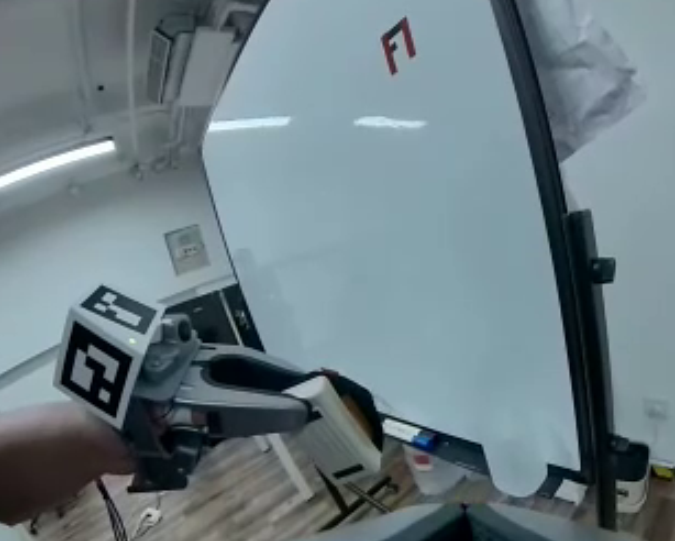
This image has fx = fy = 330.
**Looking at this photo, what's the depth of the spot at pixel 645,432 in cm?**
83.1

**Looking at this photo, what's the depth of the spot at pixel 502,53 in cm?**
27.4

**Looking at this photo, what's the depth of the spot at pixel 601,392 in cm?**
23.9

**Looking at this photo, what's the depth of the spot at pixel 649,245 in cm?**
77.3

**Looking at this photo, what's the depth of the spot at pixel 201,258 in cm?**
461.5

**Looking at this photo, what's the depth of the spot at pixel 297,71 in cm?**
58.8

